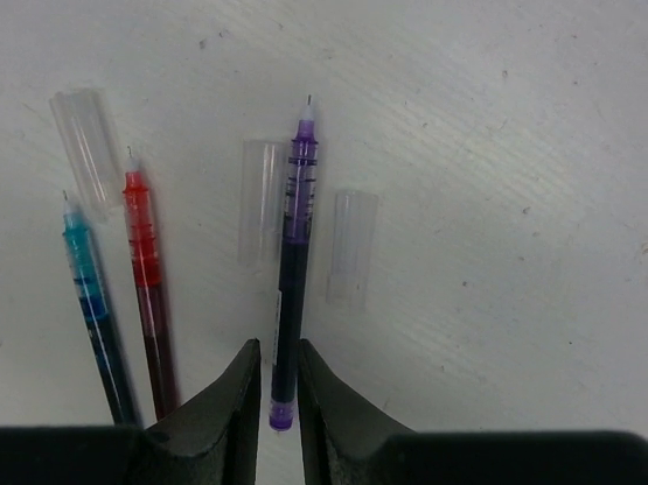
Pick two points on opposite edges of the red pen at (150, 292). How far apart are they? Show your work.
Real size ~ 1.0 cm
Opposite edges: (136, 294), (165, 290)
Size in the image = sqrt((165 - 136)**2 + (294 - 290)**2) = 29 px
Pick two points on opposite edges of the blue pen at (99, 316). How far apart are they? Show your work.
Real size ~ 1.0 cm
Opposite edges: (84, 321), (111, 314)
Size in the image = sqrt((111 - 84)**2 + (321 - 314)**2) = 28 px
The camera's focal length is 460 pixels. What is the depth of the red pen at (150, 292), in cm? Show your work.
Depth = focal length * real size / size in the image = 460 * 1.0 / 29 = 15.9 cm
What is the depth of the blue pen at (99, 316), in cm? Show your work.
Depth = focal length * real size / size in the image = 460 * 1.0 / 28 = 16.4 cm
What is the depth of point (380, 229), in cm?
15.8
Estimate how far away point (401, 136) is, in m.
0.15
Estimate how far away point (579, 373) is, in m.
0.17
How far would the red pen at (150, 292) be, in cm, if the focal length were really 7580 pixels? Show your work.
Depth = focal length * real size / size in the image = 7580 * 1.0 / 29 = 261.4 cm
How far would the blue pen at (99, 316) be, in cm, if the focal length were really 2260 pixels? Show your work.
Depth = focal length * real size / size in the image = 2260 * 1.0 / 28 = 80.7 cm
